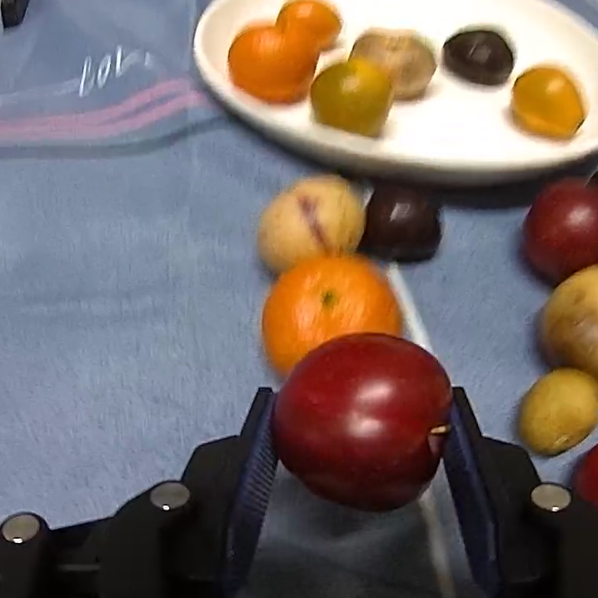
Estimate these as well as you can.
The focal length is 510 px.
If pixels are streamed from the bottom row upward, does the dark red apple arrive before the dark plum?
Yes
To hide the dark plum, which half of the photo should you cover, the left or right?
Right
Which direction, left or right, would a camera pan that heads toward the dark plum?
Right
Would swinging the camera right bring the white oval plate at (465, 141) closer to the middle of the image?
Yes
